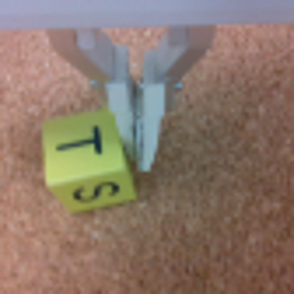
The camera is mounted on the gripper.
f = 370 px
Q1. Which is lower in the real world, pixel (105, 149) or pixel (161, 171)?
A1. pixel (161, 171)

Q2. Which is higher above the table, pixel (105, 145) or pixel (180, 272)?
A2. pixel (105, 145)

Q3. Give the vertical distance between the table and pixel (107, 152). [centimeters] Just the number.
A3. 3.6

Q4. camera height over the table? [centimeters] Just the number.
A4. 17.7

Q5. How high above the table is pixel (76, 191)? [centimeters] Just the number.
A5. 2.3

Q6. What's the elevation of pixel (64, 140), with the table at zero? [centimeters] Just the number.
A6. 3.6

